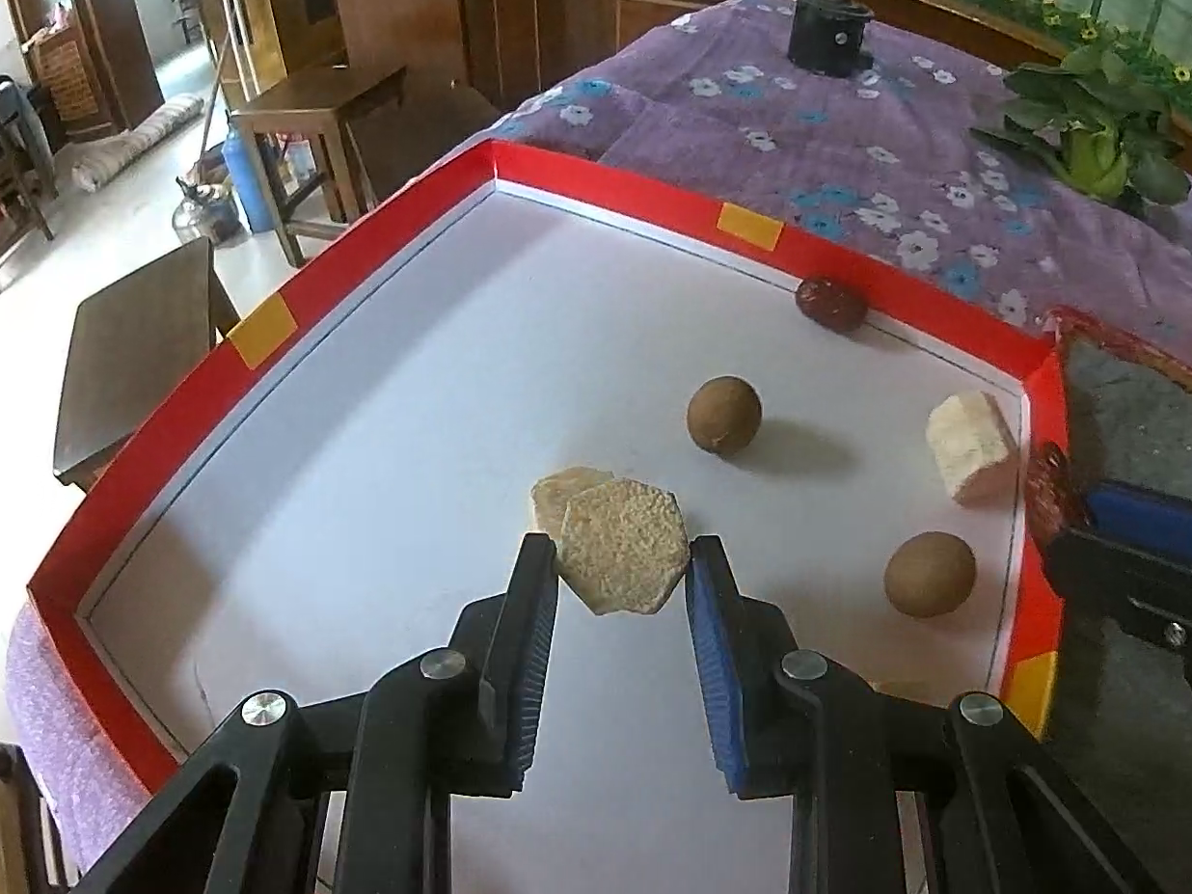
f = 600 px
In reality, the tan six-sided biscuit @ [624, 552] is 2.5 cm wide.
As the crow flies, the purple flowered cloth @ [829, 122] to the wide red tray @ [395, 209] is 28.2 cm.
